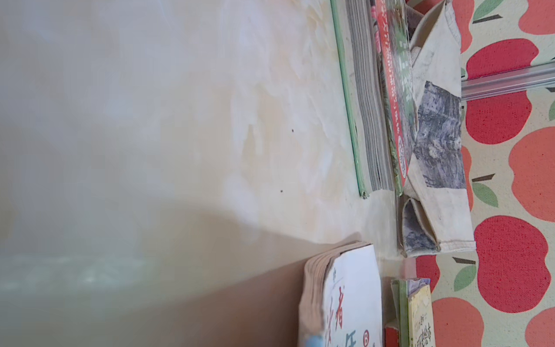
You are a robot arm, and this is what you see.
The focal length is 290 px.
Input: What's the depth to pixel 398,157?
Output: 23.8 centimeters.
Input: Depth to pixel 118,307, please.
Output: 6.4 centimeters.
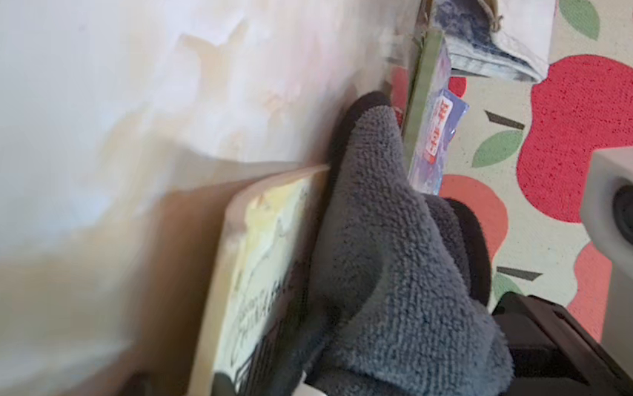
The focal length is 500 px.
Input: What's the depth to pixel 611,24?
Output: 68.6 centimeters.
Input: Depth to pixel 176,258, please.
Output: 9.5 centimeters.
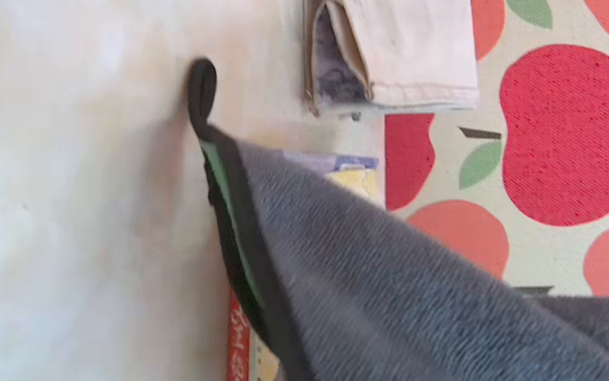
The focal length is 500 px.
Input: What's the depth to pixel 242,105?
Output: 28.5 centimeters.
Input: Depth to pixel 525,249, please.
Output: 62.5 centimeters.
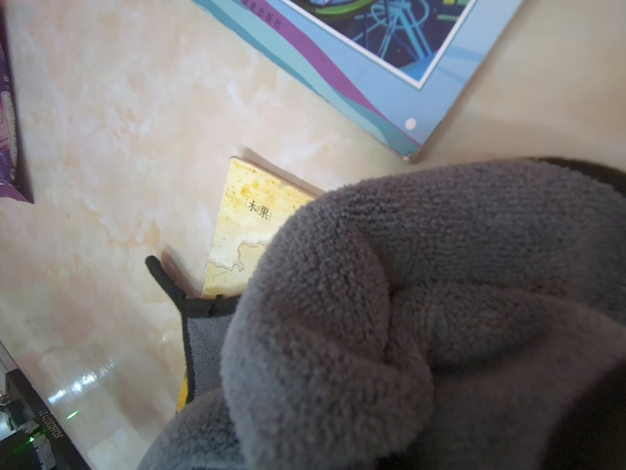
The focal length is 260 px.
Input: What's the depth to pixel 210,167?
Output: 14.8 centimeters.
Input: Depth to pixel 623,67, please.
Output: 6.7 centimeters.
